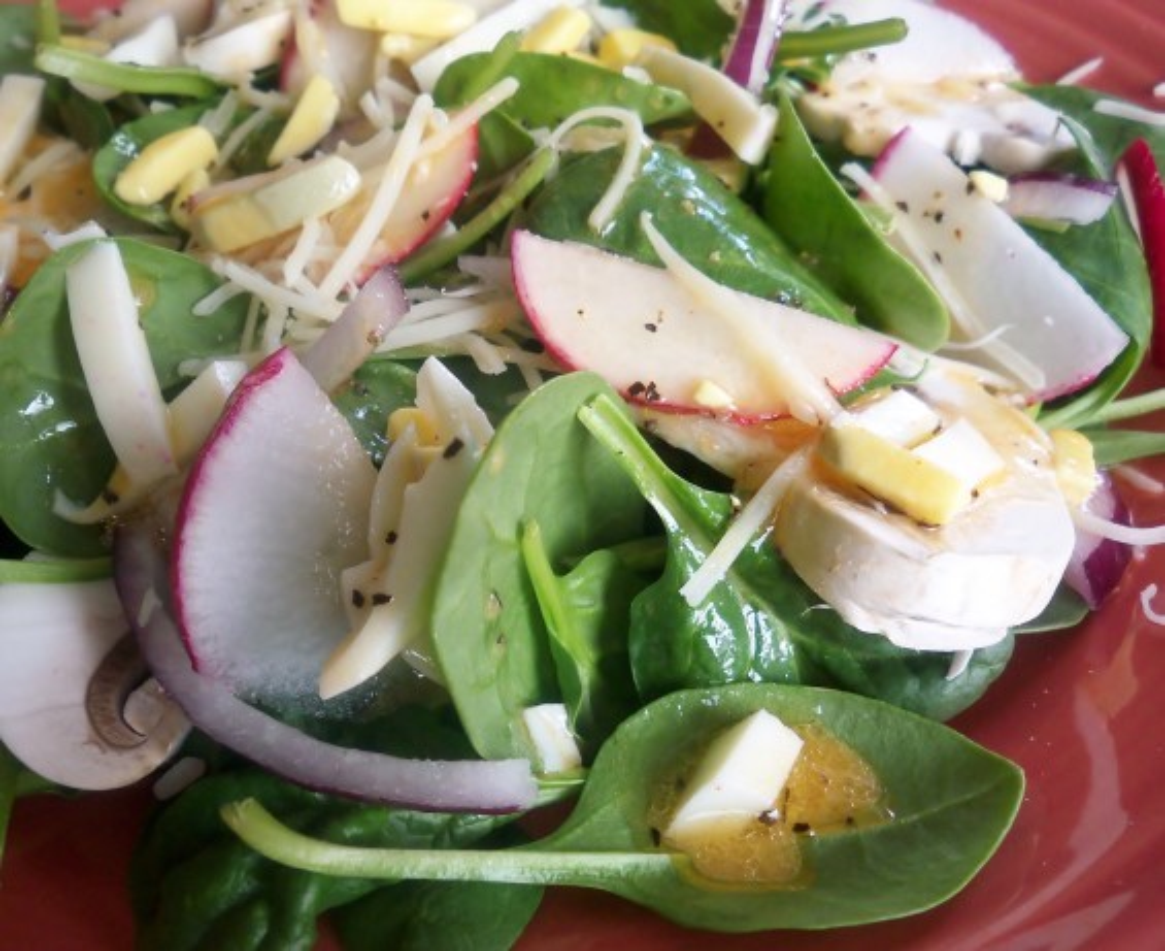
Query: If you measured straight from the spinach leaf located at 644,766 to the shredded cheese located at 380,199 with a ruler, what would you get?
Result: About 76 mm
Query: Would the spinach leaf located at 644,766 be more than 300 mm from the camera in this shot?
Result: No
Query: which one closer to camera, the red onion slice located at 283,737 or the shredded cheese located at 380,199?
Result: The red onion slice
